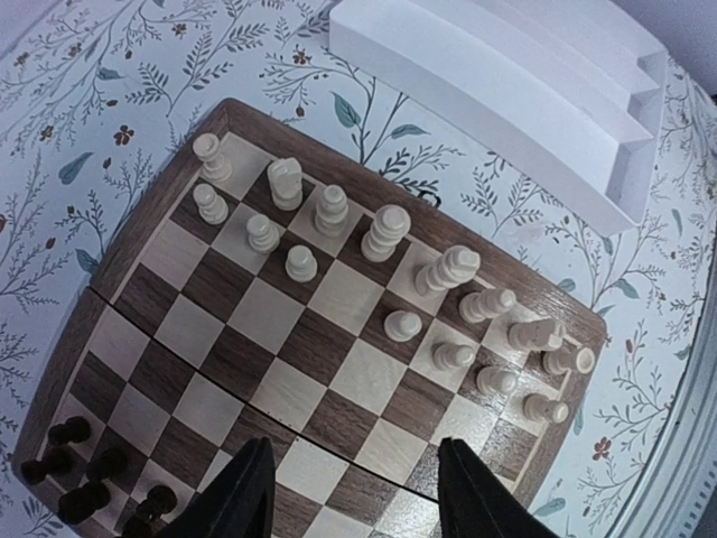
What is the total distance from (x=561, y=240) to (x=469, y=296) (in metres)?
0.104

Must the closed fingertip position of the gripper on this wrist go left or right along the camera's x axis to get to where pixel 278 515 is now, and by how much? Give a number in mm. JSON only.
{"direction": "left", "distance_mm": 40}

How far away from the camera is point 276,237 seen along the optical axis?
0.631 ft

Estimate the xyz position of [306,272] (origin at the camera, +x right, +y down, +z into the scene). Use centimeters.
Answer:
(-2.4, 0.5, 18.6)

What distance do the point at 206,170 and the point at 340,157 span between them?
7.5 cm

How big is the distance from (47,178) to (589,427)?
43.4 centimetres

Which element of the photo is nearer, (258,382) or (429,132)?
(258,382)

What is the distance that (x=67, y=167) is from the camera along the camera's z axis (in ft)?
0.722

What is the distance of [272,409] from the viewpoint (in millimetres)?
180

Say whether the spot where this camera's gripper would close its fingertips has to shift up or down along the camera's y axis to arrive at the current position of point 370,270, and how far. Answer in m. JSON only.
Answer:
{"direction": "up", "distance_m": 0.048}

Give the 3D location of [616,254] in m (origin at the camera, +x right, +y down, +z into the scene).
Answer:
(0.202, -0.007, 0.248)

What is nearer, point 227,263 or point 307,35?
point 227,263

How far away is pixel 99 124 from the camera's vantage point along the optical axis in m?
0.229

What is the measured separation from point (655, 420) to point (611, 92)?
29.9cm

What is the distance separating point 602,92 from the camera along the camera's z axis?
0.247 metres

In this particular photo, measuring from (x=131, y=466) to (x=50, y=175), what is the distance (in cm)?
21.2

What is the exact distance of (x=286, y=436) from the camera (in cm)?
17.7

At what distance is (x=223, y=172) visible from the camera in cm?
19.8

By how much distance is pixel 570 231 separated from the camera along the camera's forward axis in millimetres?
247

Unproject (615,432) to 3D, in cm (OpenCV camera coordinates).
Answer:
(19.3, 12.5, 21.9)

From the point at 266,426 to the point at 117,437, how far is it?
8.7 centimetres

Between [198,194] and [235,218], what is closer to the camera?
[198,194]

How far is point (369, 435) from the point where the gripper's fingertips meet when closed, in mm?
95

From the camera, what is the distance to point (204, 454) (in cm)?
17.0

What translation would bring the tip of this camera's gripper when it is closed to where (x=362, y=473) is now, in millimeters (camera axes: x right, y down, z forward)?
(3, 56, 83)
